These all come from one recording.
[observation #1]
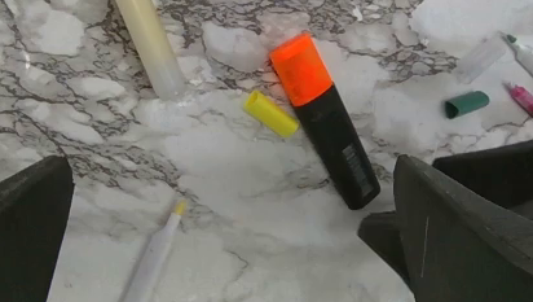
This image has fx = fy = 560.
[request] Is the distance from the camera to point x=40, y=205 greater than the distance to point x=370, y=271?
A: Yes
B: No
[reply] B
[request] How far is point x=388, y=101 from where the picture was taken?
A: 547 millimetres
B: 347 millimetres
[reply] B
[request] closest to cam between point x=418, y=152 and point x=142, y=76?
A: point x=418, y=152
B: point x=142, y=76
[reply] B
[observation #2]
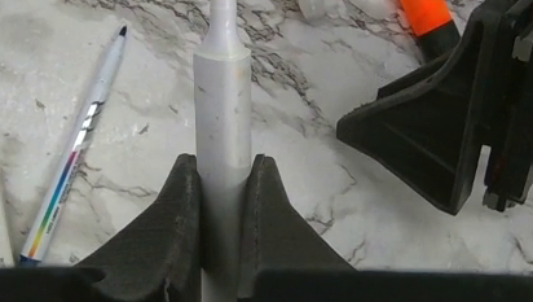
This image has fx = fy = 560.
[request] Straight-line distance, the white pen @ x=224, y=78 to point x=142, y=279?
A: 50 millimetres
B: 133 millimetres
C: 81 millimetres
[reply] A
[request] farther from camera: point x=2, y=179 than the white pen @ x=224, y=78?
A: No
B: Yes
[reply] B
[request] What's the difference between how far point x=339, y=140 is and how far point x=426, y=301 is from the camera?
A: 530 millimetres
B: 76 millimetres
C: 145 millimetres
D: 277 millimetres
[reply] D
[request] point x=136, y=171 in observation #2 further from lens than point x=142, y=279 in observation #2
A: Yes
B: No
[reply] A
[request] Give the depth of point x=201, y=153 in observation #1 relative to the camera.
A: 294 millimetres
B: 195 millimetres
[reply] A
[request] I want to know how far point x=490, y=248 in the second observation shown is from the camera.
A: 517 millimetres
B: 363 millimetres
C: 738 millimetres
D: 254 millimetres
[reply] B
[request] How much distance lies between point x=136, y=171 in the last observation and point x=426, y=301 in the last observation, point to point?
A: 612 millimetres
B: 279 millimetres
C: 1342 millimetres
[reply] B
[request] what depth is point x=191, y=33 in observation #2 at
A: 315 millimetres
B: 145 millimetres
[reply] A
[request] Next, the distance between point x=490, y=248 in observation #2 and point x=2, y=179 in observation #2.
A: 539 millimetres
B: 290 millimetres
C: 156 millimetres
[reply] B
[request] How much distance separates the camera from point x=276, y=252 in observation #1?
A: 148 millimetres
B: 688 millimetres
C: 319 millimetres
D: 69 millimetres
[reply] C
